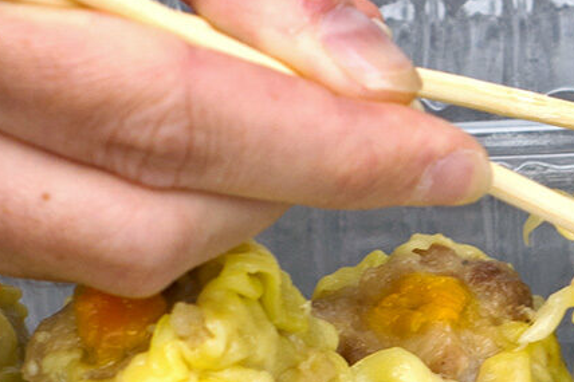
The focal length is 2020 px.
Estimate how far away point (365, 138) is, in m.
0.253
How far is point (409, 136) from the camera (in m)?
0.255
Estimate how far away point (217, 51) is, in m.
0.253
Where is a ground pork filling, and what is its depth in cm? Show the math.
Pixel: (431, 308)
Opposite edges: (318, 314), (530, 306)
Apparent size = √((530 - 318)² + (314 - 306)²) = 212 px
Actual size ≈ 3.4 cm
Depth = focal length · actual size / apparent size = 2020 · 3.4 / 212 = 32.4 cm
